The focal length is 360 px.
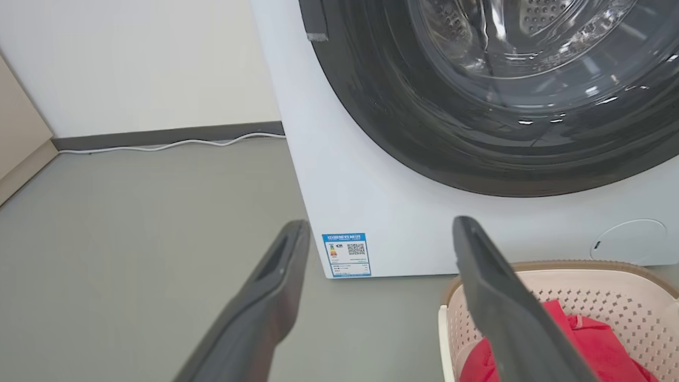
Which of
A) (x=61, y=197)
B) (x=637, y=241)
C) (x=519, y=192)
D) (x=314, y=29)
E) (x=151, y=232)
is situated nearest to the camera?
(x=314, y=29)

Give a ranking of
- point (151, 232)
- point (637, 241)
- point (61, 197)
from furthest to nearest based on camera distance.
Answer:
point (61, 197) > point (151, 232) > point (637, 241)

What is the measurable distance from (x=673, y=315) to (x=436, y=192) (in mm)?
322

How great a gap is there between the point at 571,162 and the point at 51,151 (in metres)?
1.468

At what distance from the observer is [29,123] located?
3.830 feet

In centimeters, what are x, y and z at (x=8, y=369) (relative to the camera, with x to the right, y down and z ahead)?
(-56.3, 30.3, 66.3)

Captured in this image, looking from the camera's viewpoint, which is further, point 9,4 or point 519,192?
point 9,4

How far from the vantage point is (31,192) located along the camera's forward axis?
1093 millimetres

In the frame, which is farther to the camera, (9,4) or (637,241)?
(9,4)

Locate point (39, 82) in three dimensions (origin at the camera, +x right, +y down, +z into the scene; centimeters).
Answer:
(-86.9, -31.6, 111.1)

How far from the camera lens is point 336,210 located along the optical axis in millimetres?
519

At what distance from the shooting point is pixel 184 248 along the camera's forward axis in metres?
0.802

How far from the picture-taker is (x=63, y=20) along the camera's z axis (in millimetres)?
976

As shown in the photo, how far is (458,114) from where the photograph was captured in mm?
394

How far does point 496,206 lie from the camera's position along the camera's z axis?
490mm

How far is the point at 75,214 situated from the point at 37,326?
335mm

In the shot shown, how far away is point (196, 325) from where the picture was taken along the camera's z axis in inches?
25.63

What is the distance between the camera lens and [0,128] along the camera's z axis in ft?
3.557

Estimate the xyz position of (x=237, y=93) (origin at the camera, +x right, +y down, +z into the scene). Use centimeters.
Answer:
(-28.9, -27.7, 105.2)

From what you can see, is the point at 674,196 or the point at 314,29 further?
the point at 674,196

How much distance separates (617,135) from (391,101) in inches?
10.18

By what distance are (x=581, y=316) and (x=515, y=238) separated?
136 millimetres

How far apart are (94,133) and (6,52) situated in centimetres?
30.1
